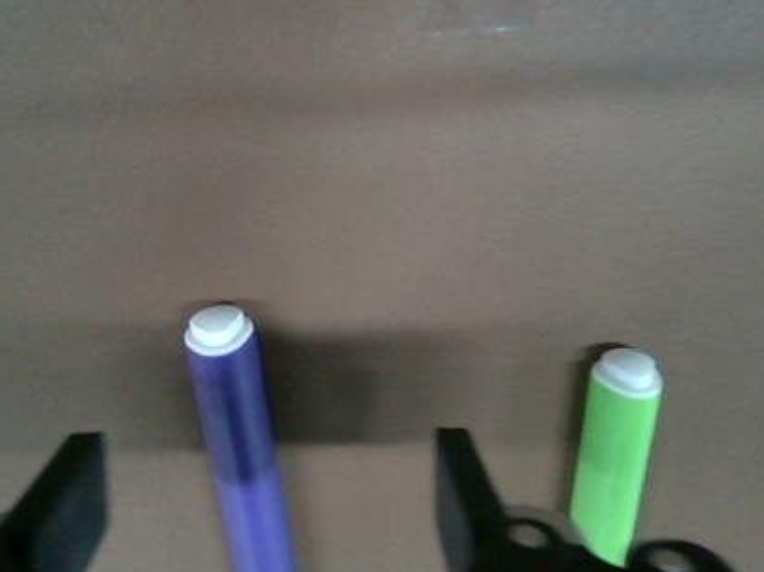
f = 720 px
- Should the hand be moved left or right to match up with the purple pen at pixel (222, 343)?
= left
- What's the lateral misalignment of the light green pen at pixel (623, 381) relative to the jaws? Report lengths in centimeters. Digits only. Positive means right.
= +8.1
